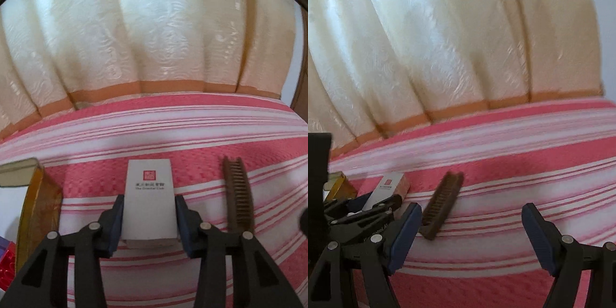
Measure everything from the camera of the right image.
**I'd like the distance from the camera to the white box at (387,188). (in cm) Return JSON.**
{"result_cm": 20.9}

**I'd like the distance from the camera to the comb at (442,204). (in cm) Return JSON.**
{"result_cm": 18.4}

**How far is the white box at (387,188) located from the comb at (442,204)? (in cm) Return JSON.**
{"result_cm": 8.9}

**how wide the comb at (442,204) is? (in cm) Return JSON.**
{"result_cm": 2.9}

